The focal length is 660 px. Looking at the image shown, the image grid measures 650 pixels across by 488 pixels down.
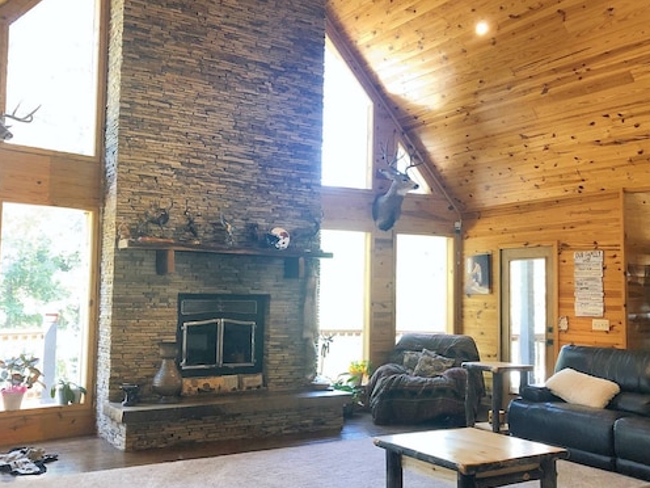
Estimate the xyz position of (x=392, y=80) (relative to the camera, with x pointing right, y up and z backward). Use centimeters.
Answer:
(81, 196, -799)

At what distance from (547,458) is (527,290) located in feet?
14.5

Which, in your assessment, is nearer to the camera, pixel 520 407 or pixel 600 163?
pixel 520 407

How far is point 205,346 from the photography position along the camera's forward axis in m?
6.43

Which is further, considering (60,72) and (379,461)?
(60,72)

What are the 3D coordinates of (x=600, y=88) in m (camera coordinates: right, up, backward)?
(2.56, 1.44, -6.14)

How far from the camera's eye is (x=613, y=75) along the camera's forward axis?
19.5 ft

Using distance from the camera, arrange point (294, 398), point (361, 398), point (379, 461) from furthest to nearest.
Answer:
point (361, 398), point (294, 398), point (379, 461)

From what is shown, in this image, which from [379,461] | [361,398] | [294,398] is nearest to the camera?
[379,461]

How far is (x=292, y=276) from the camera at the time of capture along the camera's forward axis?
6863 millimetres

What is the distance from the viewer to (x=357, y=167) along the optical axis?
27.2ft

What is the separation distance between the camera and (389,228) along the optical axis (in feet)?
26.9

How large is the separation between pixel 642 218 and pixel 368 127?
3.33 m

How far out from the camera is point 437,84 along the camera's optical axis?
7.49 meters

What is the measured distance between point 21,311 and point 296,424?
2.78m

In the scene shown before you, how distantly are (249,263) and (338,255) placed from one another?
5.60 ft

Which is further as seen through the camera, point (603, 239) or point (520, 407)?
point (603, 239)

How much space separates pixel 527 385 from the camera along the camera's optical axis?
5845 millimetres

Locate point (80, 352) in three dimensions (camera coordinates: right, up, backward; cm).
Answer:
(-235, -104, -638)

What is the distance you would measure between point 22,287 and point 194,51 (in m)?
2.75

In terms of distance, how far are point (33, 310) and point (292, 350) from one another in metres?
2.51

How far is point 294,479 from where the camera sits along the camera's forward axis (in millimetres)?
4712

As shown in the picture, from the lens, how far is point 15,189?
19.8ft
